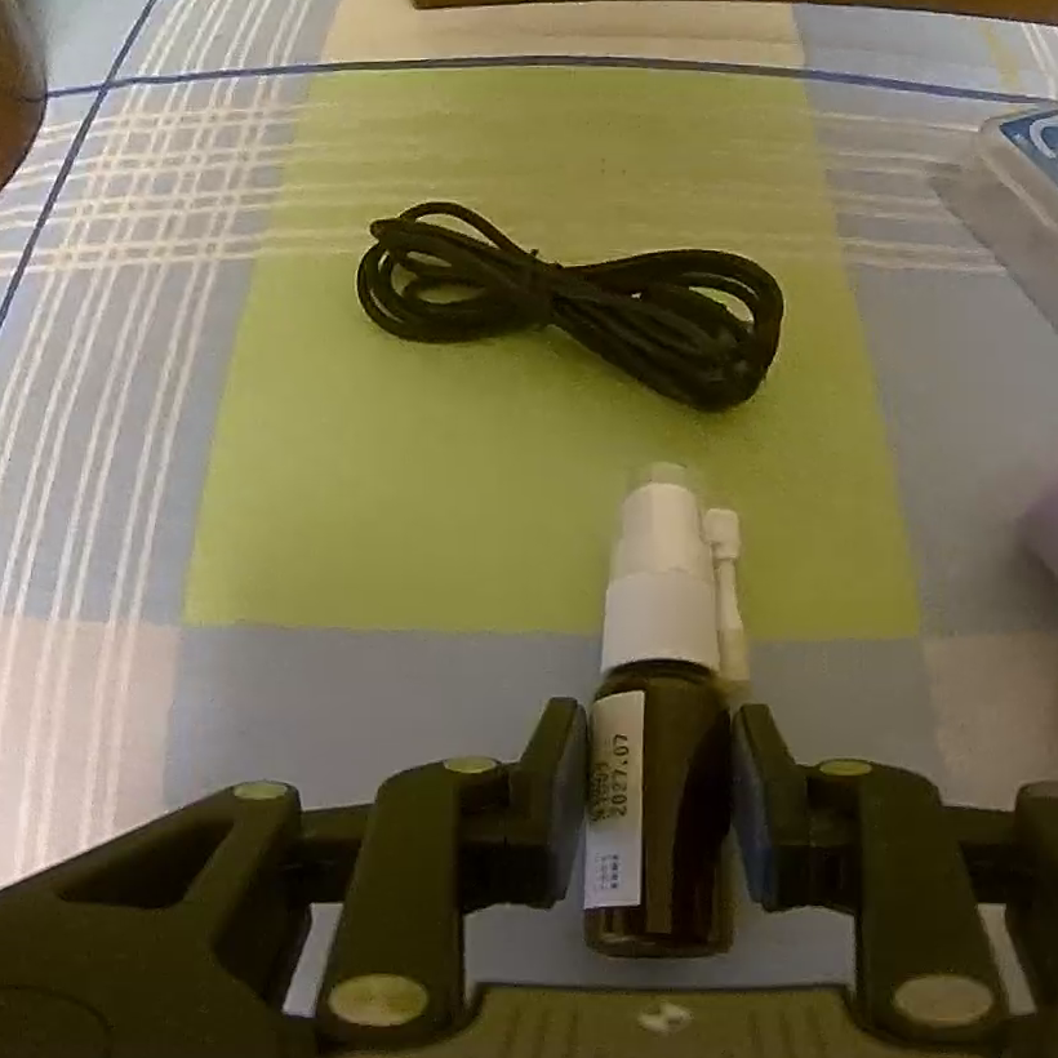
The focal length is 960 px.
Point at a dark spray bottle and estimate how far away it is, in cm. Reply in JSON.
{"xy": [657, 890], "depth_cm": 12.7}
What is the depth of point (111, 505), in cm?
18.3
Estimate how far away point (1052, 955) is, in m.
0.076
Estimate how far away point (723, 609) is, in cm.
17.1
